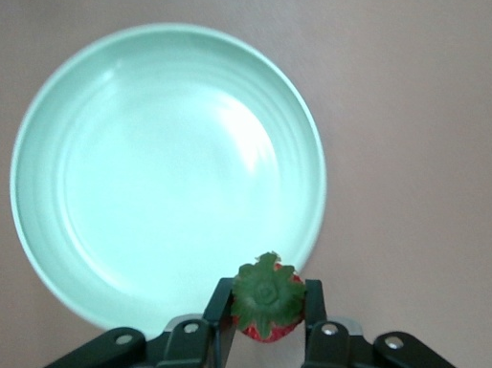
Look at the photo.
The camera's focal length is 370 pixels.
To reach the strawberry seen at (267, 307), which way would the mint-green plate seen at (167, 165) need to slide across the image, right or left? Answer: right
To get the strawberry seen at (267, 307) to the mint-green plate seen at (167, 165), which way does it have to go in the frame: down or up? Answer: up
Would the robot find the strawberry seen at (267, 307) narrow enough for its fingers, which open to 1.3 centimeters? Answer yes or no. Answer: no
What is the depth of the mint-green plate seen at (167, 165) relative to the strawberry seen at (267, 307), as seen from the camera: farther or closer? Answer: farther
